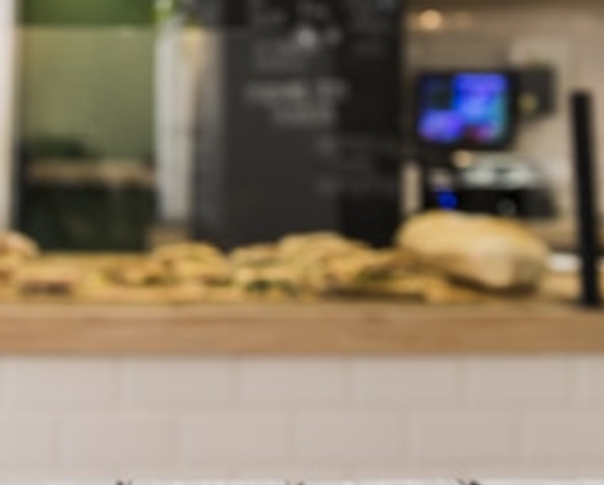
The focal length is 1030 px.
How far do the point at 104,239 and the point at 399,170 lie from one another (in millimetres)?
711

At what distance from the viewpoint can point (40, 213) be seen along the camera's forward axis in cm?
230

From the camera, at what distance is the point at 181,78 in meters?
2.29

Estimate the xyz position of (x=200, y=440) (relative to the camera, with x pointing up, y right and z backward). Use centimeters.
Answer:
(-40, -21, -214)

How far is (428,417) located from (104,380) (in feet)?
2.21

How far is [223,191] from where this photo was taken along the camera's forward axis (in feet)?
7.84

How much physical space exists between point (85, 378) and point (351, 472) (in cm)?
57

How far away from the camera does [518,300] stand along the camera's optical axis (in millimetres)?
2261

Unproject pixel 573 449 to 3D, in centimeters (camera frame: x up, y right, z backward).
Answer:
(-42, 55, -220)

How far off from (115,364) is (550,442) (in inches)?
35.7

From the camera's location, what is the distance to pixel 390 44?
162 inches

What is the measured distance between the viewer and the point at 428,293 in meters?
2.26

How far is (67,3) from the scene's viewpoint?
4.91 m

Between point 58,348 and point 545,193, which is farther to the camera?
point 545,193

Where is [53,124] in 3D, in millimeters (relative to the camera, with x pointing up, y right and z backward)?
(263, -555, -2262)

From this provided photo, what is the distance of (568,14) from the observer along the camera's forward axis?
4.67 meters

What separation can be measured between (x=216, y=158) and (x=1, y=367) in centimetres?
63

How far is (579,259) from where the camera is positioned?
7.44ft

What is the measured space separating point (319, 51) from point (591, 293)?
85 cm
